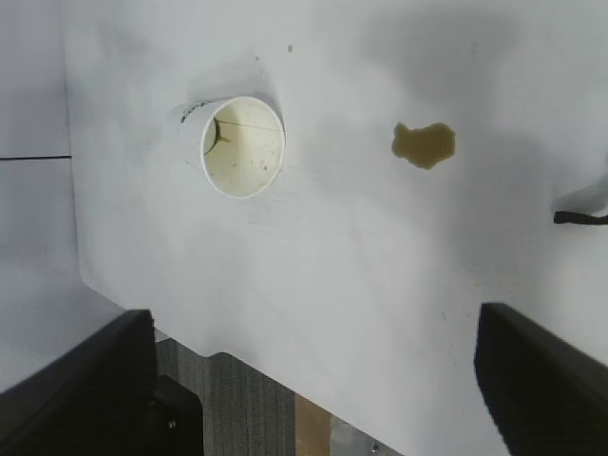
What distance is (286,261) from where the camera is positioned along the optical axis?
451 millimetres

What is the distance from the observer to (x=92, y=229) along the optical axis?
73.2 cm

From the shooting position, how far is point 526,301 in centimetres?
30.6

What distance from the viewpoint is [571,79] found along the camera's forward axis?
279 mm

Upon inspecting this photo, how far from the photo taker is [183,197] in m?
0.56

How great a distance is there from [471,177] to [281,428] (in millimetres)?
1578

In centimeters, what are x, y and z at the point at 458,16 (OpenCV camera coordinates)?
(9.9, -13.1, 32.1)

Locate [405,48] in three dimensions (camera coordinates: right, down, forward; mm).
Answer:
(70, -120, 350)

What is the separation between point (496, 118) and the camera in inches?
12.16

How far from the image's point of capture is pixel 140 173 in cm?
62.3

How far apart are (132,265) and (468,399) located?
0.47m

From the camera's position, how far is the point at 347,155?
392mm

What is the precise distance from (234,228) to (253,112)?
12.1 centimetres

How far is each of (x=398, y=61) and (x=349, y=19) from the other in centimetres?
5.9

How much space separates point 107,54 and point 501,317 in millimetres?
671

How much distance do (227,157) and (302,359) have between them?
0.693ft

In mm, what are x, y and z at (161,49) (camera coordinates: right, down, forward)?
(-168, -193, 565)

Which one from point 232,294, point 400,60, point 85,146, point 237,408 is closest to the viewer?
point 400,60

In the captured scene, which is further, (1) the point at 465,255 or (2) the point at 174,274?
(2) the point at 174,274

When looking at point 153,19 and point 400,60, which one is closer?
point 400,60

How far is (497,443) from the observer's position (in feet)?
1.07

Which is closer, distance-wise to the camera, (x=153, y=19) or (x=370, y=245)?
(x=370, y=245)

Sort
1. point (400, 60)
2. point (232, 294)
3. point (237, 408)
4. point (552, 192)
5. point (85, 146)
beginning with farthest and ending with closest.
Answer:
point (237, 408) > point (85, 146) > point (232, 294) > point (400, 60) > point (552, 192)
